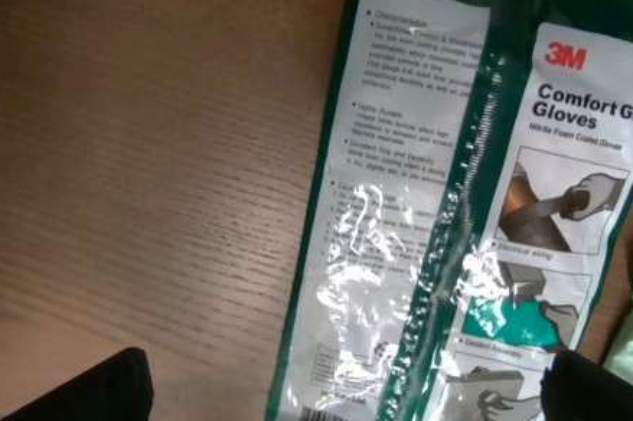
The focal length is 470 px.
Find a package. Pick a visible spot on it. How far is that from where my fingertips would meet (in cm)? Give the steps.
Where the fingertips would meet: at (339, 375), depth ~ 9.5 cm
Package: at (518, 51), depth ~ 17.7 cm
Forward = object depth - fingertip depth = 17.7 - 9.5 = 8.2 cm
Right of the fingertips ~ 6.7 cm
Down from the fingertips ~ -9.4 cm
Straight-line distance = sqrt(forward**2 + right**2 + down**2) = sqrt(8.2**2 + 6.7**2 + (-9.4)**2) = 14.2 cm
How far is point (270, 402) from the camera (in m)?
0.24
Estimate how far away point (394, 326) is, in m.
0.21
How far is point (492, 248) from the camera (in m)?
0.20
